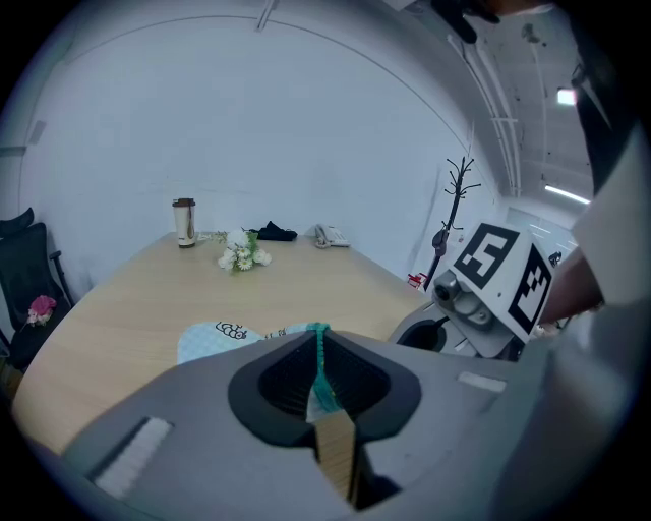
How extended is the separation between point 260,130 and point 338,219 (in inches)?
27.75

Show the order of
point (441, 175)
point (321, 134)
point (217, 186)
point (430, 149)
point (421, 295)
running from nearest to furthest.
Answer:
point (421, 295)
point (217, 186)
point (321, 134)
point (430, 149)
point (441, 175)

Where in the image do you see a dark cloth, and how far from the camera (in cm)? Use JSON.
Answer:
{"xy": [275, 232], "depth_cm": 80.3}

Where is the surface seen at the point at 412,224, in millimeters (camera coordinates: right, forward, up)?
(859, 1349, 335)

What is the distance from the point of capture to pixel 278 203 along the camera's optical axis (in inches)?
32.66

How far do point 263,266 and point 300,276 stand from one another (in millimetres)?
130

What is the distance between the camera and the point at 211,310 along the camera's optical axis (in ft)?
0.849

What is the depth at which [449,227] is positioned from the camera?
1.267 m

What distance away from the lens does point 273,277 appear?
0.429 meters

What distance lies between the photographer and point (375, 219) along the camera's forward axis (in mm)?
1147

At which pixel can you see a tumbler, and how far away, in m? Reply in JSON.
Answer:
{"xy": [183, 222], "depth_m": 0.442}

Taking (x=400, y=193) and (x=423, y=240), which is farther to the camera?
(x=423, y=240)

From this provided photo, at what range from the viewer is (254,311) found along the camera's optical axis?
0.288 meters

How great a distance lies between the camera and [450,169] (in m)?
1.352

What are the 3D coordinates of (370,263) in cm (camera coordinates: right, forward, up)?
(22.0, 69.9, -1.9)

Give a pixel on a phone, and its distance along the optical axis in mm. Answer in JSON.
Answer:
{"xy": [330, 236], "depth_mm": 837}

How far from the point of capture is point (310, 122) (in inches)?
28.16

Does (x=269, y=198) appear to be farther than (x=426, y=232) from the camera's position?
No

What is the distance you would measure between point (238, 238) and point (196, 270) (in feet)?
0.522

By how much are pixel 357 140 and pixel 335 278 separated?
0.944 m
